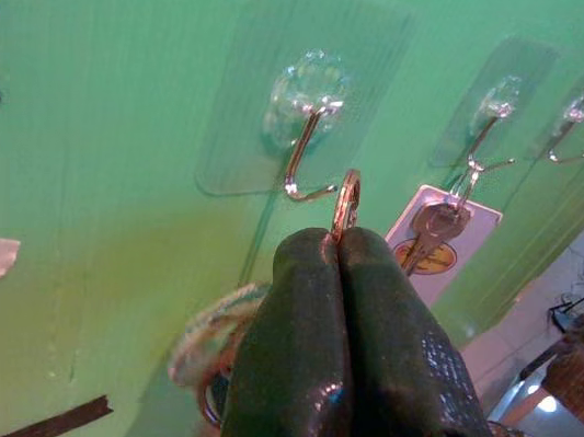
What's the camera depth reading for the point at (304, 263) in centimetres? 8 cm.
What's the camera depth reading for the point at (19, 311) in centimetres? 12 cm.
What's the camera depth reading for the point at (145, 181) in centimetres? 12 cm.
What's the camera depth reading for the point at (149, 334) in centimetres? 16 cm.
